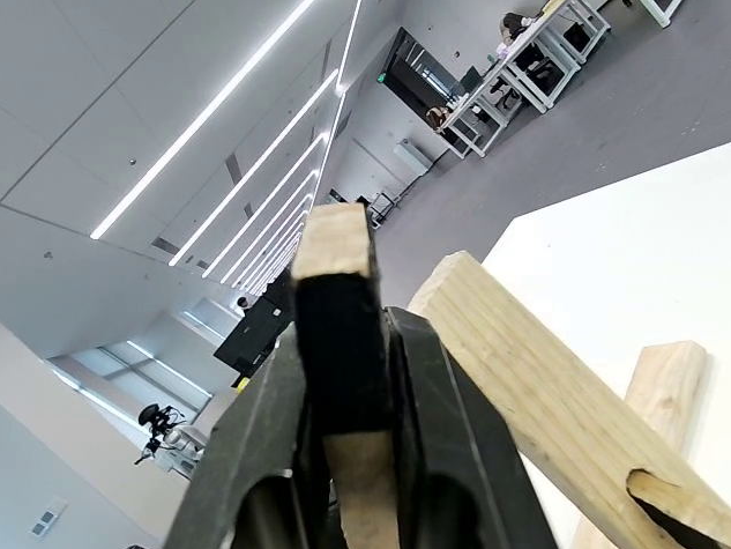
Of the surface at (580, 295) and the surface at (684, 353), nearest the camera position is the surface at (684, 353).
From where the picture was taken, the surface at (497, 414) is about 60 mm away.
Of the surface at (526, 283) and the surface at (452, 312), the one in front from the camera's view is the surface at (452, 312).
